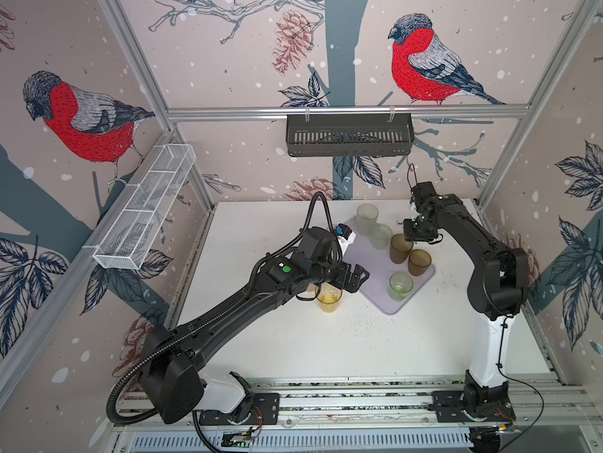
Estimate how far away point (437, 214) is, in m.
0.703
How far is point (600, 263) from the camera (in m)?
0.705
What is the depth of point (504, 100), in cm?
92.7
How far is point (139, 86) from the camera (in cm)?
84.8
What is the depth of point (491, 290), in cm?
55.1
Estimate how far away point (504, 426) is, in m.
0.708
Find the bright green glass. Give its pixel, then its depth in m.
(401, 284), 0.958 m
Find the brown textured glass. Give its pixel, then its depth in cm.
(419, 260), 99.6 cm
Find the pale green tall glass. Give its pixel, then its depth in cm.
(367, 214), 105.5 cm
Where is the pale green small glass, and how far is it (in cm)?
(381, 235), 107.6 cm
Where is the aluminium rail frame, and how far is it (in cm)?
(552, 405), 76.4 cm
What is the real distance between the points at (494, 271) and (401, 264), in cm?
48.4
